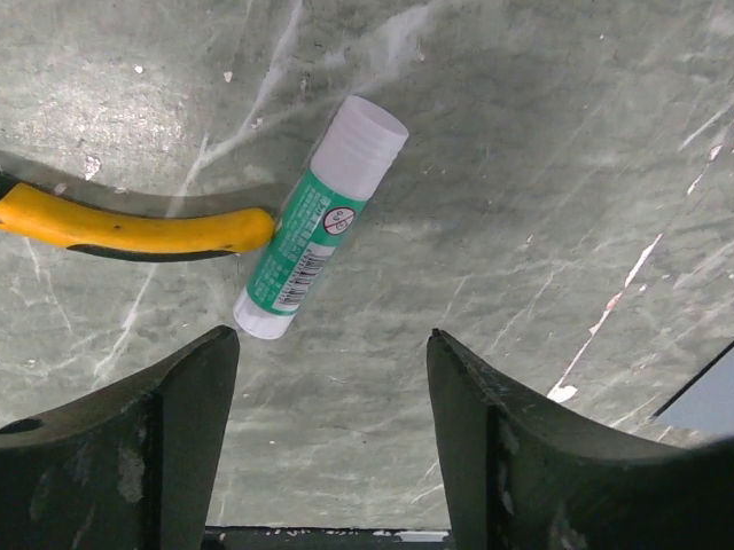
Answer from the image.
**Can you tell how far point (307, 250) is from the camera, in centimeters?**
14.6 cm

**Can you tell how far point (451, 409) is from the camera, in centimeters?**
11.5 cm

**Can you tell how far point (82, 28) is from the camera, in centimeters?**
12.1 cm

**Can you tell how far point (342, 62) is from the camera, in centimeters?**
13.4 cm

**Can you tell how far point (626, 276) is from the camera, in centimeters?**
19.4 cm

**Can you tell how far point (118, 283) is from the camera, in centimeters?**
16.8 cm

